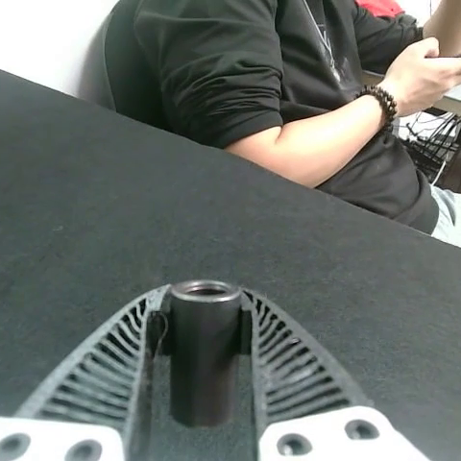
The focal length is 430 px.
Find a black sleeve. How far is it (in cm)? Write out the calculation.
Position in the image: (203, 345)
Endpoints: (167, 352), (238, 354)
Size in pixels = √((238 - 167)² + (354 - 352)²) = 71 px
Actual size ≈ 2.0 cm
Depth = focal length × actual size / size in pixels = 430 × 2.0 / 71 = 12.1 cm
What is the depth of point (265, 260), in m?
0.326
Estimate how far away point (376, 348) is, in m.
0.275
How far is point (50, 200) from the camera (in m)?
0.352
